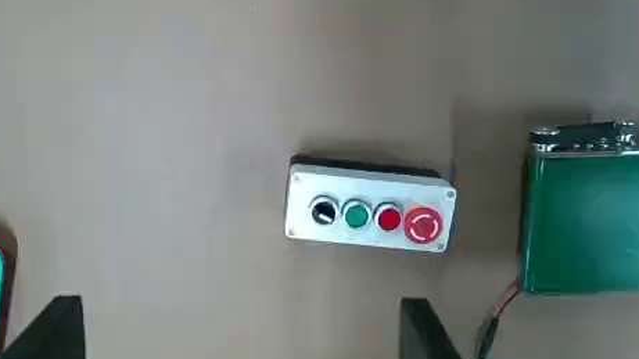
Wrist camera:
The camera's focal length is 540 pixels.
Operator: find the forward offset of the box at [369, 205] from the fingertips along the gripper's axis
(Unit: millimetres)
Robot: 386 millimetres.
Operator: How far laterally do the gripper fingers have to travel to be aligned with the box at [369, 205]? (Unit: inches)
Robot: Right by 4 inches.
